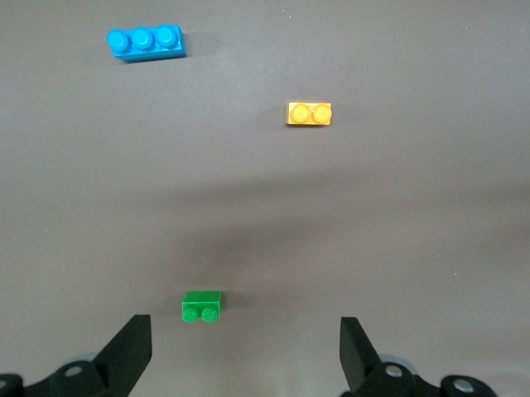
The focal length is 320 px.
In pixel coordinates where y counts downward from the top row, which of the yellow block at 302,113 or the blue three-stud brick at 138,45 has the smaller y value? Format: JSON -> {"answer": "the blue three-stud brick"}
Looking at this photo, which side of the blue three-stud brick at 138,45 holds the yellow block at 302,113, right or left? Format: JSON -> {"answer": "right"}
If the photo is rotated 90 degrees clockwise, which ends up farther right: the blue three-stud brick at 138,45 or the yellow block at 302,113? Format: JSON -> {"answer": "the blue three-stud brick"}
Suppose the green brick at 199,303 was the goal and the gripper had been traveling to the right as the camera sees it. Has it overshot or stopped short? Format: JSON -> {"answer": "overshot"}
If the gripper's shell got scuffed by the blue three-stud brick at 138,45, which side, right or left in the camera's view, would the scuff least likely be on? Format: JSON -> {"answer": "right"}
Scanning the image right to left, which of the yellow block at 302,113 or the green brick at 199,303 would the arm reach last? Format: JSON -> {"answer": "the green brick"}
